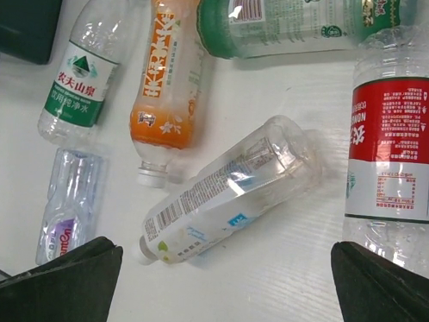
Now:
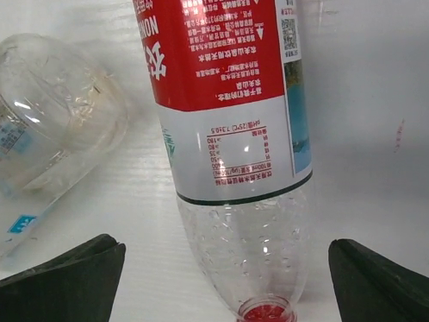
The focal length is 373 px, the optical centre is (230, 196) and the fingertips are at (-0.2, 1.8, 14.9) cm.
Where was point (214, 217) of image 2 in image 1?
[369, 227]
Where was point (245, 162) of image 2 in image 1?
[398, 196]
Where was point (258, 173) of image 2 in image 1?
[404, 204]
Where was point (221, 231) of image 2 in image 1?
[371, 238]
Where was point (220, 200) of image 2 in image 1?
[377, 216]
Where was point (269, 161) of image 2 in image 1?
[413, 199]
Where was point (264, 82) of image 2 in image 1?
[419, 153]
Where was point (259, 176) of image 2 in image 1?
[405, 206]
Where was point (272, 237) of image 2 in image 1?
[404, 251]
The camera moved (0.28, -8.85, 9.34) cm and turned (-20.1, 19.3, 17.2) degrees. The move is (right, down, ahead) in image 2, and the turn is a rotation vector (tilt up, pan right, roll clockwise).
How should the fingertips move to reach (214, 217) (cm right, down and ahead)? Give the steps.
In image 1: (369, 227)
Lens distortion: small
With the camera's turn undone = (369, 227) rotated by (20.1, -19.3, -17.2) degrees = (224, 73)
Shift in y = 73 - 217 = -144 px
Pixels from centre = 73 - 196 = -123 px
Depth = (focal length * move down - pixels from centre * move ahead) / shift = (373 * (-8.85) - (-123) * 9.34) / (-144) = (-3301.05 - (-1148.82)) / (-144) = -2152.23 / (-144) = 14.9 cm
Right of the camera = (x - centre x) * depth / focal length = (214 - 230) * 14.9 / 373 = -0.6 cm
Down from the camera = (y - centre y) * depth / focal length = (217 - 196) * 14.9 / 373 = 0.8 cm
From the fingertips = (right, down, depth) - fingertips = (-0.6, 0.8, 14.9) - (-0.2, 1.8, 14.9) = (-0.4, -1.0, 0.0) cm
Is that point where the fingertips would close? maybe
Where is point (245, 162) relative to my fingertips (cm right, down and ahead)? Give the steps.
In image 1: (398, 196)
Lens distortion: small
With the camera's turn undone = (398, 196) rotated by (20.1, -19.3, -17.2) degrees = (243, 34)
Shift in y = 34 - 162 = -128 px
Pixels from centre = 34 - 196 = -162 px
Depth = (focal length * move down - pixels from centre * move ahead) / shift = (373 * (-8.85) - (-162) * 9.34) / (-128) = (-3301.05 - (-1513.08)) / (-128) = -1787.97 / (-128) = 14.0 cm
Right of the camera = (x - centre x) * depth / focal length = (245 - 230) * 14.0 / 373 = 0.6 cm
Down from the camera = (y - centre y) * depth / focal length = (162 - 196) * 14.0 / 373 = -1.3 cm
From the fingertips = (right, down, depth) - fingertips = (0.6, -1.3, 14.0) - (-0.2, 1.8, 14.9) = (0.8, -3.1, -0.9) cm
Is that point where the fingertips would close? no
